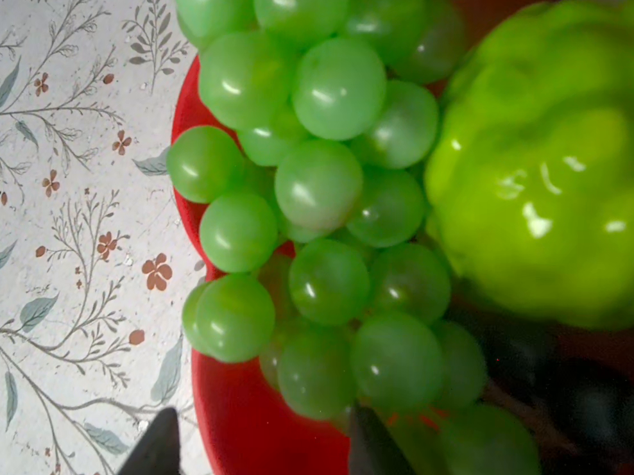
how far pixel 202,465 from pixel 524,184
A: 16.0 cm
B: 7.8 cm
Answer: A: 16.0 cm
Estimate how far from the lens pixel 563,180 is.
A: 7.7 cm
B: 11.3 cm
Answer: A: 7.7 cm
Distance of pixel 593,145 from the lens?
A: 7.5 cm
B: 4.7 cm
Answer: A: 7.5 cm
